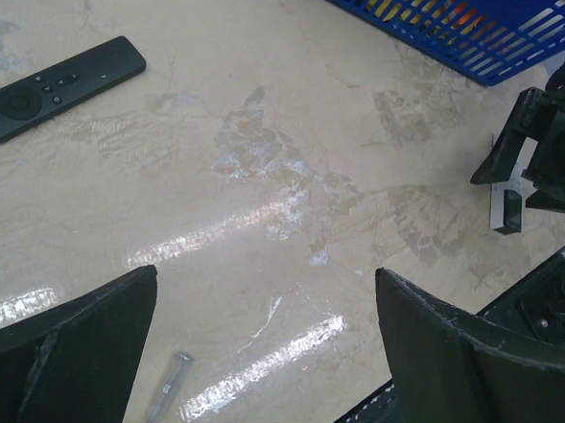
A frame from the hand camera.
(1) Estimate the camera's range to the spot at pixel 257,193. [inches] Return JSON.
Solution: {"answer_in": 14.9}
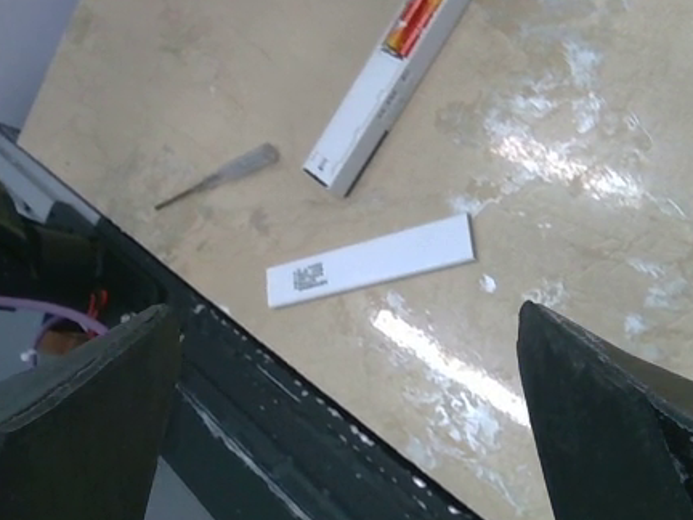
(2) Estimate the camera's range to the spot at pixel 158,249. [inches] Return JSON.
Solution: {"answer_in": 20.4}
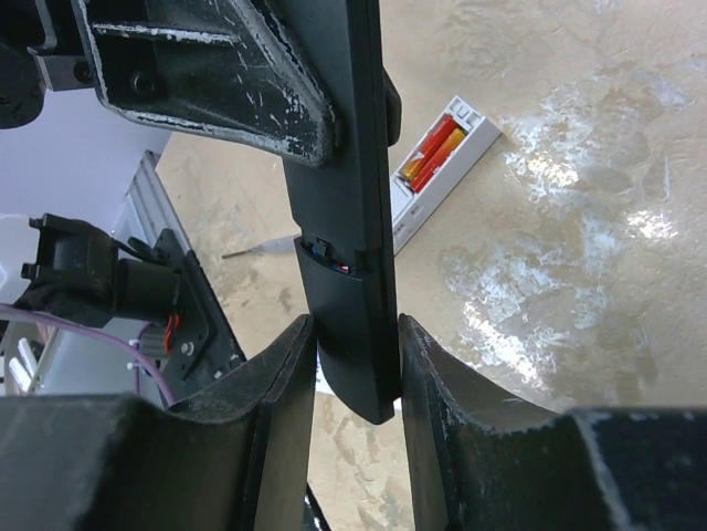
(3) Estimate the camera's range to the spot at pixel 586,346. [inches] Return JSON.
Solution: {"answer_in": 7.9}
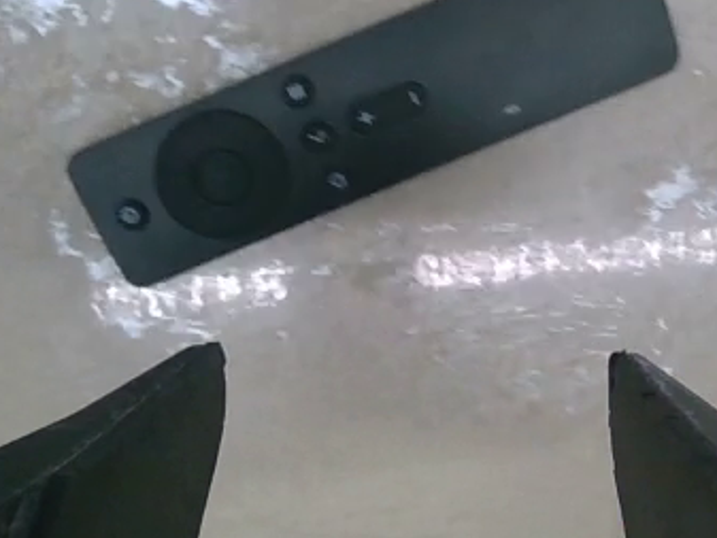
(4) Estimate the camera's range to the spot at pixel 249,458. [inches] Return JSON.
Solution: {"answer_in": 9.7}
